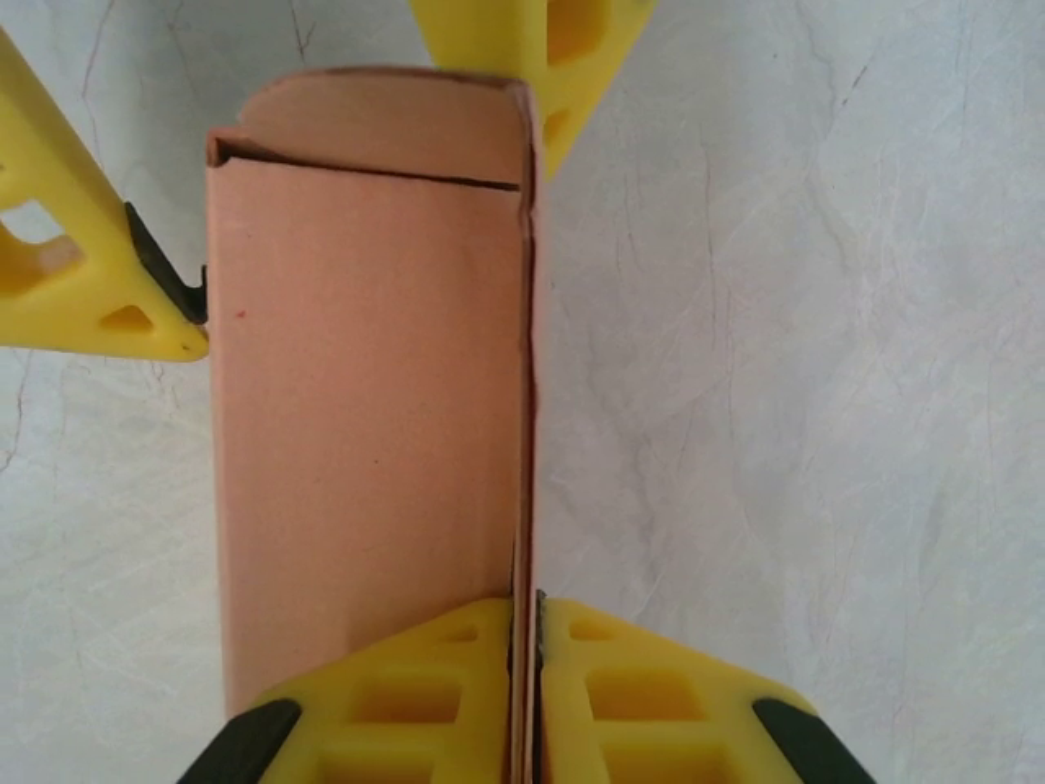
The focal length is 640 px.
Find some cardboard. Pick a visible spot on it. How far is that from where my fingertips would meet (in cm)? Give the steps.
Where the fingertips would meet: pixel (525, 636), depth ≈ 9.3 cm
Cardboard: pixel (371, 188), depth ≈ 7.6 cm
Ahead = object depth − fingertip depth = 7.6 − 9.3 = -1.7 cm
Right of the fingertips ≈ -1.8 cm
Down from the fingertips ≈ -5.9 cm
Straight-line distance = √(ahead² + right² + down²) = √((-1.7)² + (-1.8)² + (-5.9)²) = 6.4 cm
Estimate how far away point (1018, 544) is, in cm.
31.3
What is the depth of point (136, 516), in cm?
16.3
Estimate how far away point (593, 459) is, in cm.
21.3
